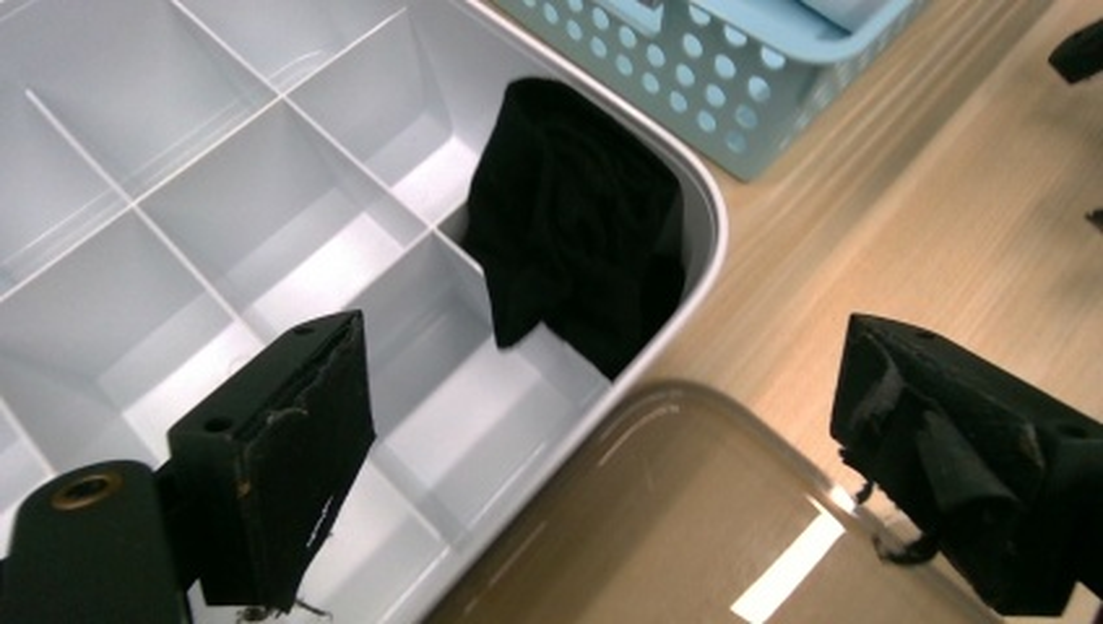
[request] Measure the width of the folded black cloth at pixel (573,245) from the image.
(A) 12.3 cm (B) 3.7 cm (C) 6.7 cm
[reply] (C)
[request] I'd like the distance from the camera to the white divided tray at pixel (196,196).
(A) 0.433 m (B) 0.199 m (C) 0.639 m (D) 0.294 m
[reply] (B)
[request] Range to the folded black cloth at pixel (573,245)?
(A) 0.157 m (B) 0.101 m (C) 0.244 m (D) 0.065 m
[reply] (A)
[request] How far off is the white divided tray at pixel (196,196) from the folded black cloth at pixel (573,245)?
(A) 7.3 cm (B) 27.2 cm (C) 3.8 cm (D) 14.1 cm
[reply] (D)
